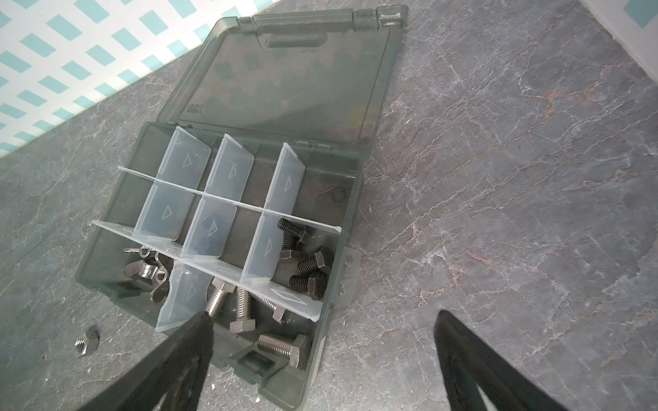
**If the wing nuts at x=146, y=271 stays put and the black screws at x=306, y=263 is nudged sideways toward it, is the black screws at x=306, y=263 nudged right or left?
1: right 2: left**
2: left

**If the arm must grab whichever item is horizontally nearer the left edge of the image, which does it take, the lid at x=302, y=81 or the wing nuts at x=146, y=271?
1: the wing nuts 2: the lid**
1: the wing nuts

